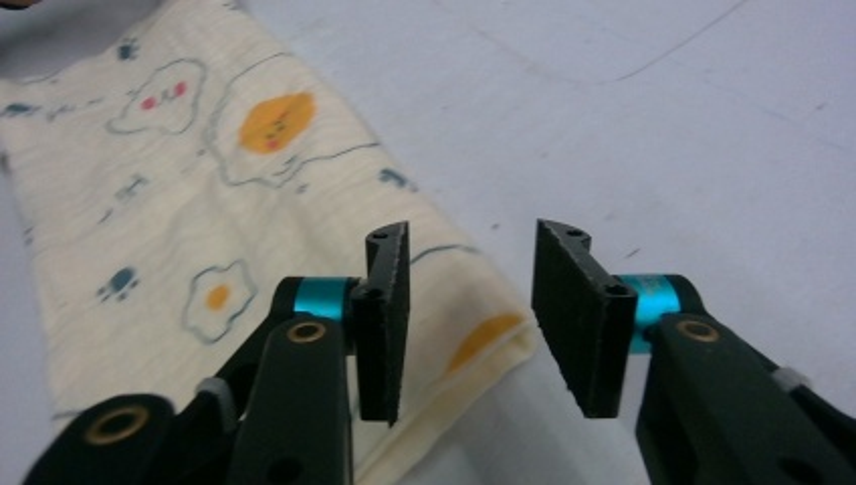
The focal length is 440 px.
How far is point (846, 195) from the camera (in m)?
0.130
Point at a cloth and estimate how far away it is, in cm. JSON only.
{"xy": [208, 182], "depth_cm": 19.1}
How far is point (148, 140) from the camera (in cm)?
21.7
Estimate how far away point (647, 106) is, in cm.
16.3
